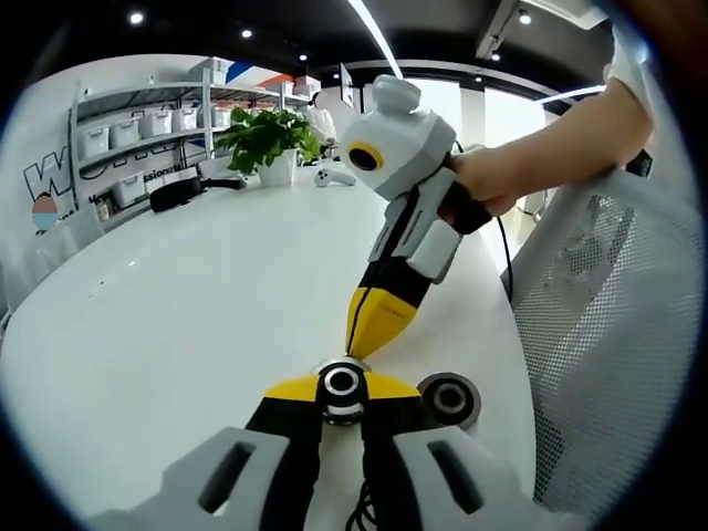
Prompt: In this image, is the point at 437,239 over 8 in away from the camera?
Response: No

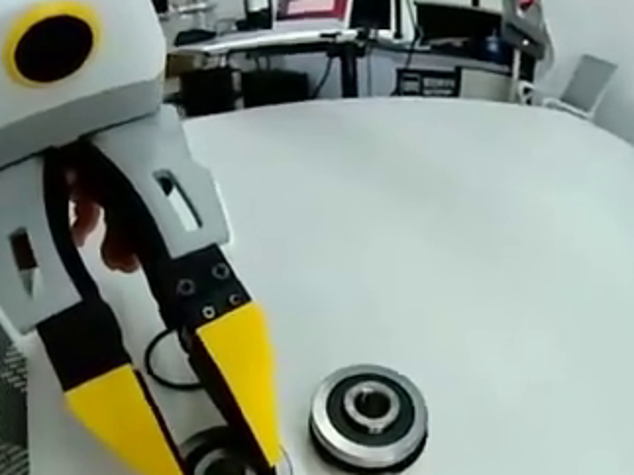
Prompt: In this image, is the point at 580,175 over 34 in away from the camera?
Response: No

